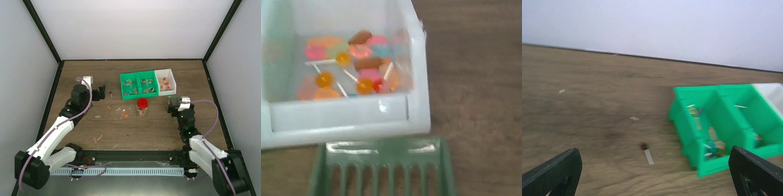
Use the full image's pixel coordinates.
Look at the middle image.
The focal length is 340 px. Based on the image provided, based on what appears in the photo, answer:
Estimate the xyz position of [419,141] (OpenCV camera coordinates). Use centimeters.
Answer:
(2.1, 3.2, 25.4)

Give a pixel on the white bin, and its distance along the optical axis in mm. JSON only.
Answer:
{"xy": [338, 120], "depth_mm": 230}

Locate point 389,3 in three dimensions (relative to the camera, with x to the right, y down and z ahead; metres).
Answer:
(-0.001, -0.091, 0.318)

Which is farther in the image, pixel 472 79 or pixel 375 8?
pixel 375 8

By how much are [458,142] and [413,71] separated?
0.07 meters

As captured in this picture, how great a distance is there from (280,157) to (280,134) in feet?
0.11

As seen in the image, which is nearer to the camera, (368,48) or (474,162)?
(474,162)

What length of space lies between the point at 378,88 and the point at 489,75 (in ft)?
0.36

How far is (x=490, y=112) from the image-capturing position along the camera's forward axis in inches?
11.15

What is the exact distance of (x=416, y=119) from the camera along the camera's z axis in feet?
0.77

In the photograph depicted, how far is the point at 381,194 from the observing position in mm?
229

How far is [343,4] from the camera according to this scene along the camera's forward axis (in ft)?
1.14

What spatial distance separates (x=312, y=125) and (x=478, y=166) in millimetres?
121

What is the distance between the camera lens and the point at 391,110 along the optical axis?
0.762 feet

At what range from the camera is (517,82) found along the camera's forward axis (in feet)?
1.02

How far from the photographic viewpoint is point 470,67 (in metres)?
0.33

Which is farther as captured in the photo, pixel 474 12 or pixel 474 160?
pixel 474 12

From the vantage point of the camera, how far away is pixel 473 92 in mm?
302
